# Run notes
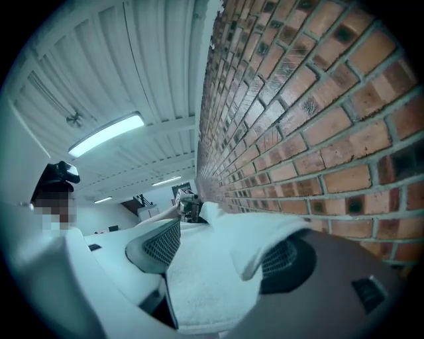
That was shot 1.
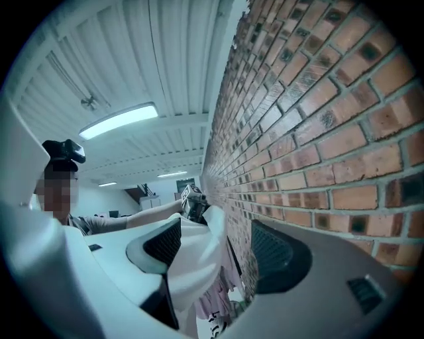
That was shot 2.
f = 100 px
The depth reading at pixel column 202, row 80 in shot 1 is 67.7 centimeters.
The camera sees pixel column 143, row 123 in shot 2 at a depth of 137.9 centimeters.
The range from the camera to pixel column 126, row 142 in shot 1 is 128.9 centimeters.
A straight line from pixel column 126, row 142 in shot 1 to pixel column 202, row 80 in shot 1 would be 147.5 centimeters long.
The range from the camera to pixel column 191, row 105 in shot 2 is 137.3 centimeters.
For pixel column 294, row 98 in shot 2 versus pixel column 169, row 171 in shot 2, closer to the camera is pixel column 294, row 98 in shot 2.
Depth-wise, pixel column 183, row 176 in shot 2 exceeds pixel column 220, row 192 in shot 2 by 312.7 centimeters.
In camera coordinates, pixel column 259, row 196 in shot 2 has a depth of 47.5 centimeters.
